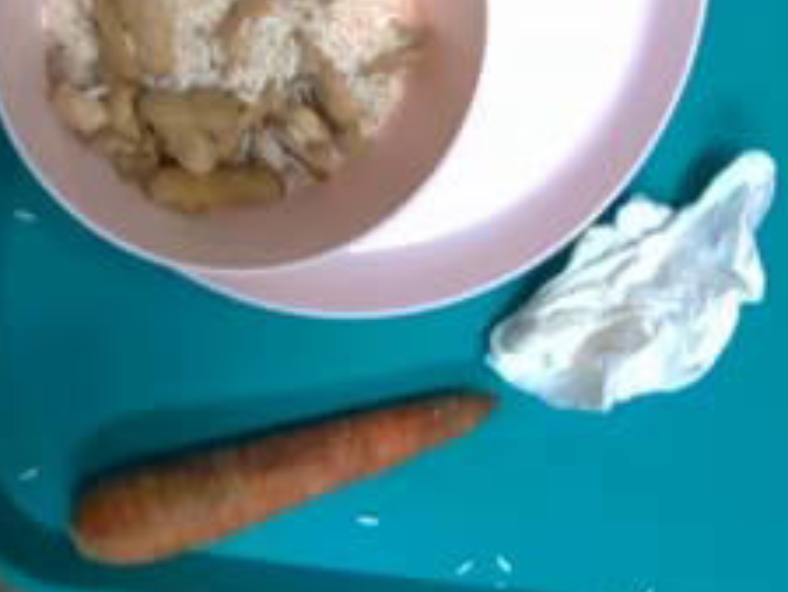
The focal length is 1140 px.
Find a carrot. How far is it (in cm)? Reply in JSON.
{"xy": [176, 502], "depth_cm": 32.0}
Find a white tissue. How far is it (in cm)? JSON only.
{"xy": [621, 331], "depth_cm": 32.0}
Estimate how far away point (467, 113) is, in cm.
27.6
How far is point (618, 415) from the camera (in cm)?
34.7
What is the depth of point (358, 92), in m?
0.299
